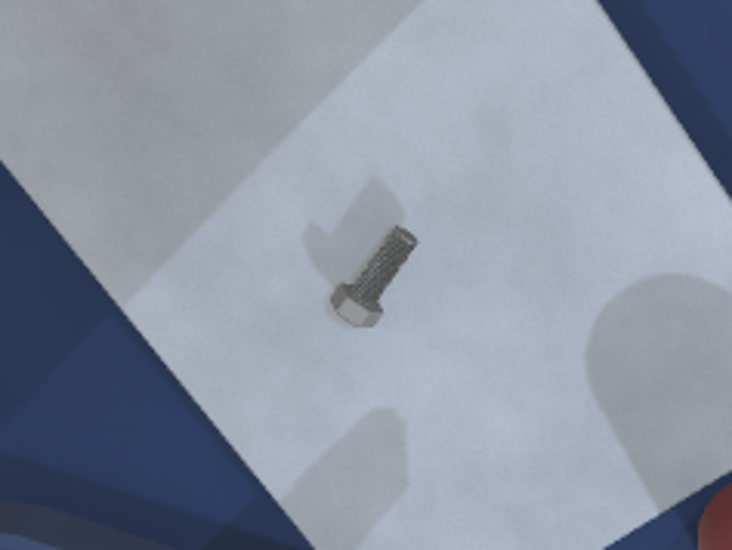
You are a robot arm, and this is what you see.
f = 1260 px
Out of the point at (63, 486) and the point at (610, 446), the one further from the camera is the point at (63, 486).
The bolt at (372, 282) has a depth from the camera of 34 cm.
Along the camera's viewing axis, the box at (338, 97) is 34 cm out.
Measured point to point, the box at (338, 97) and the bolt at (372, 282) are 5 cm apart.
The z-distance from the camera to the point at (668, 384) is 34 cm.
